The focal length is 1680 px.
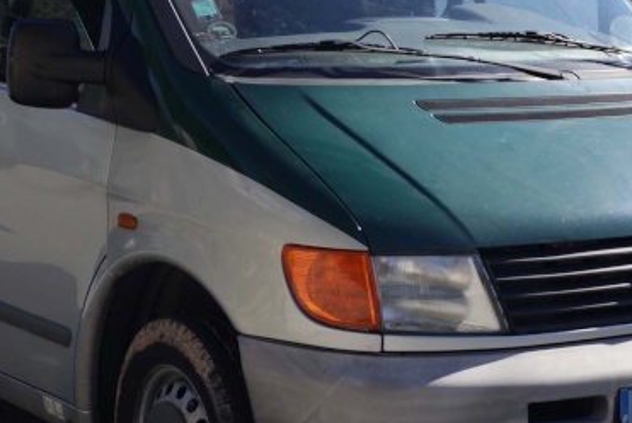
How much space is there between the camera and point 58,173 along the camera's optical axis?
15.9 ft

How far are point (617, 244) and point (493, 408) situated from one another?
0.56 meters

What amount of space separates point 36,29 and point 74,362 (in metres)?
0.97

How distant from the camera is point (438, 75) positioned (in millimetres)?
4745

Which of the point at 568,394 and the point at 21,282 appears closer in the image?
the point at 568,394

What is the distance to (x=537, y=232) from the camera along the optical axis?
4112 mm

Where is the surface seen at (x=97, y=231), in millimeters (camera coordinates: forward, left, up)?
(4690, 612, -55)

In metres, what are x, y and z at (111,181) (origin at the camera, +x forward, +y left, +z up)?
(4.64, 0.57, 0.08)

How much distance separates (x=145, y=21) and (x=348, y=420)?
1336 mm

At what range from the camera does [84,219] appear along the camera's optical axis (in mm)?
4750

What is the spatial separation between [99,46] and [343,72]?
0.73 m

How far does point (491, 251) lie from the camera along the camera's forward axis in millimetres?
4063

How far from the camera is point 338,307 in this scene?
4.03 metres

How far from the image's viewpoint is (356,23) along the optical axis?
16.4 ft

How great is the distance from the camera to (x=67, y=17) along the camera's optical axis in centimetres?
501

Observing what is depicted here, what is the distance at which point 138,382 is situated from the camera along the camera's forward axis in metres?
4.62

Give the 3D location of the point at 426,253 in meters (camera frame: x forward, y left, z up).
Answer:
(4.01, -0.26, -0.10)

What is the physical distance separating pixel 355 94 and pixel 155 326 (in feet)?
2.70

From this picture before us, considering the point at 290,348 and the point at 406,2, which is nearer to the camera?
the point at 290,348

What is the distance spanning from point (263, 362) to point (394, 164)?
59 cm
